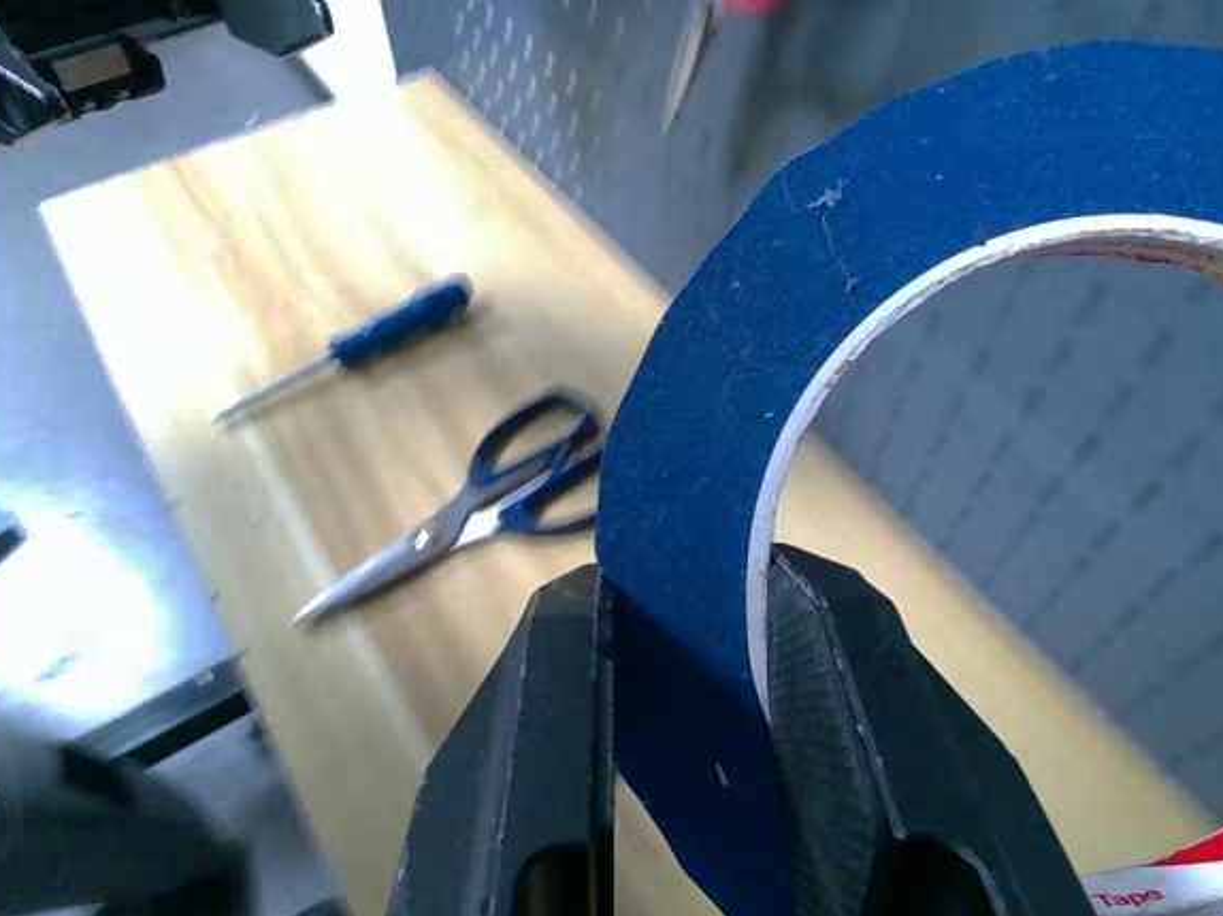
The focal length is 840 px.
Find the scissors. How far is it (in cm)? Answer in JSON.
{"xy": [503, 499], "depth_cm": 41.3}
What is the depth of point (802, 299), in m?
0.096
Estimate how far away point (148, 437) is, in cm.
44.5
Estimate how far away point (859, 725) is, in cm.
6.7
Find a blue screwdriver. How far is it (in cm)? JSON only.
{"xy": [437, 303], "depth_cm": 48.0}
